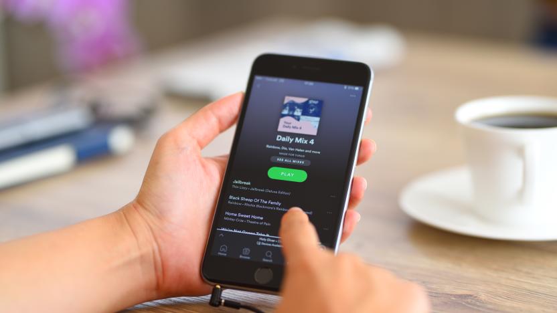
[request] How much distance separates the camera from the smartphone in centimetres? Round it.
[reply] 58
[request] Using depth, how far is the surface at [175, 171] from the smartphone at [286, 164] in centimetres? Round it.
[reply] 6
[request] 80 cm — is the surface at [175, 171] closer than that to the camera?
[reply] yes
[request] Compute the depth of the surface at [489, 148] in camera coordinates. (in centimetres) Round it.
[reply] 60
